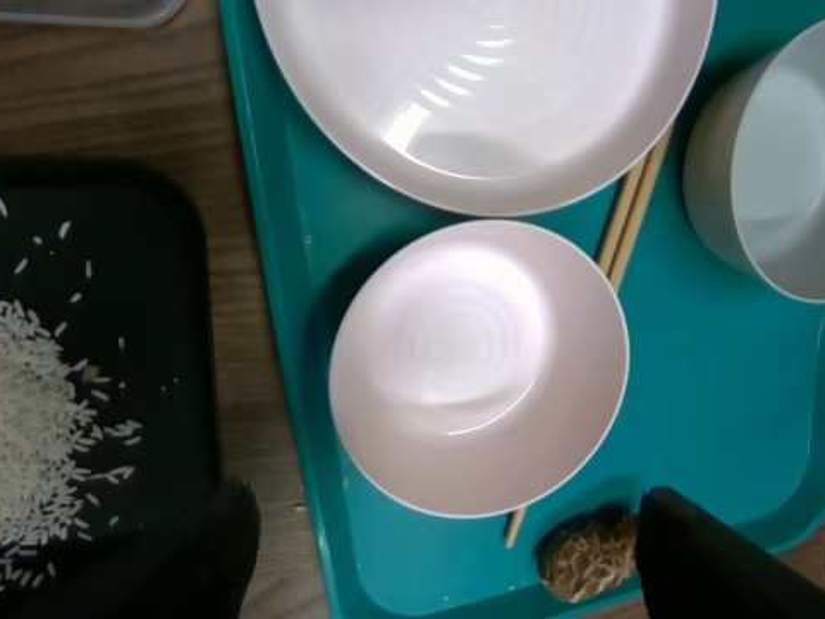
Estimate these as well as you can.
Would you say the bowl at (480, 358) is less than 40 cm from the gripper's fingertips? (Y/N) Y.
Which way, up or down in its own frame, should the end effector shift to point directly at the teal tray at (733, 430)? Down.
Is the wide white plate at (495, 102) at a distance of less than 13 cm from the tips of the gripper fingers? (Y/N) N.
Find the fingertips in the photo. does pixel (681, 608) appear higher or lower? Lower.
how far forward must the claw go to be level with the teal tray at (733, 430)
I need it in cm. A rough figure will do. Around 18 cm.
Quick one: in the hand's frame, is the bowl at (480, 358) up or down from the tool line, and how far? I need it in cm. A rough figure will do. 6 cm down.
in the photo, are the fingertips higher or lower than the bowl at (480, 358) Lower.
